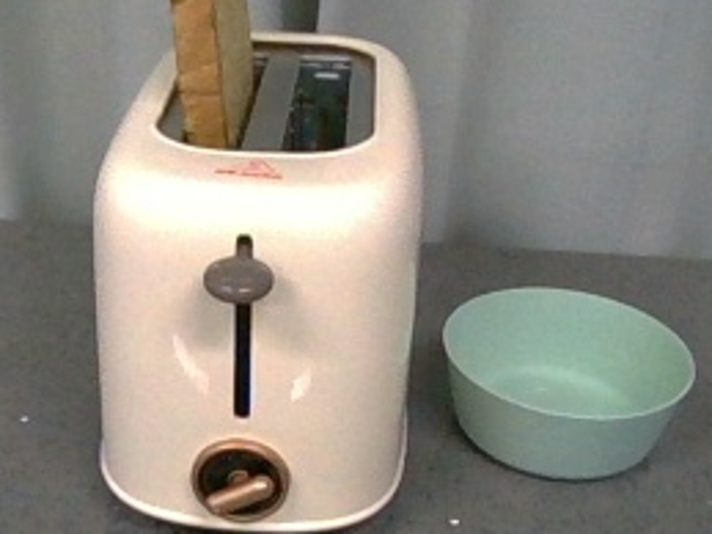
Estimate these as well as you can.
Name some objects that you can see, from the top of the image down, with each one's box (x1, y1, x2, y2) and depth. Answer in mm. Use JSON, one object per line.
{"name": "cream toaster", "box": [93, 36, 423, 534], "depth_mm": 380}
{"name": "mint green bowl", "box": [443, 289, 696, 479], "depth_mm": 583}

